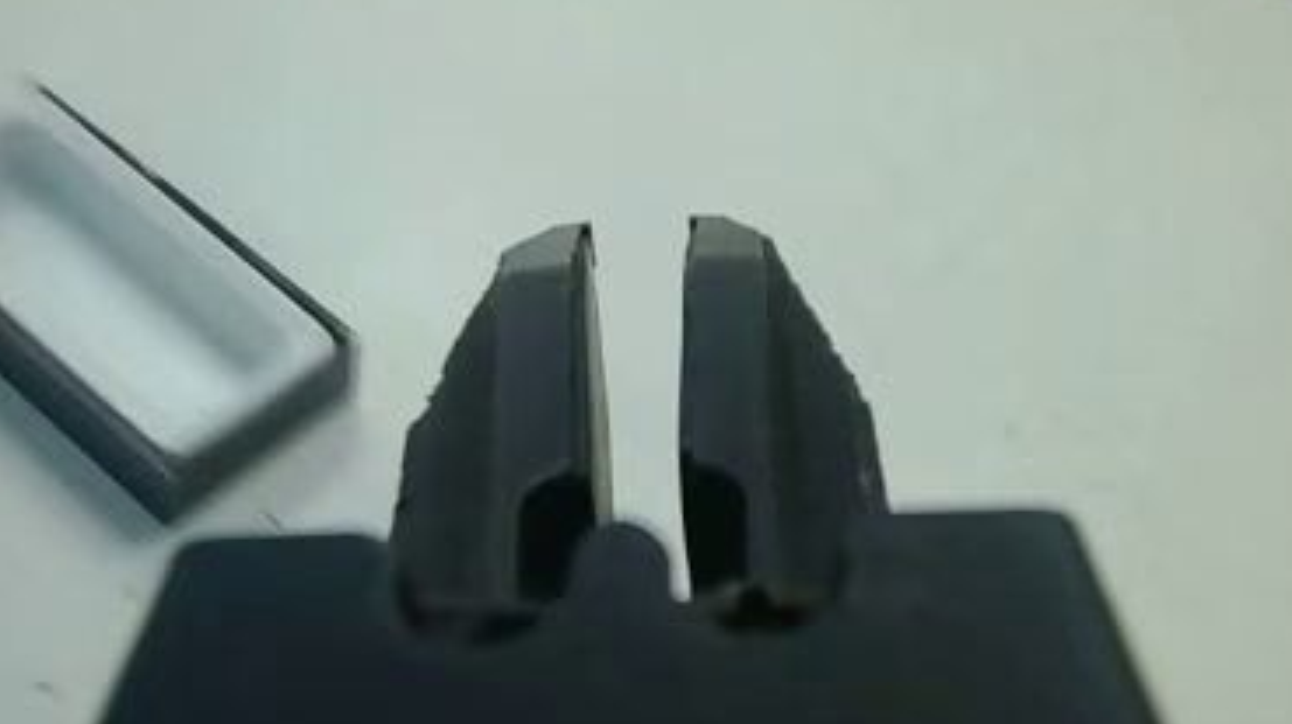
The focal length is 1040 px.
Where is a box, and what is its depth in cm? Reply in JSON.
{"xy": [106, 295], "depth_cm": 23.5}
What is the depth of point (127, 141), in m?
0.272
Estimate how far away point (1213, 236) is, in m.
0.378
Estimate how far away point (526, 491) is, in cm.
7.6
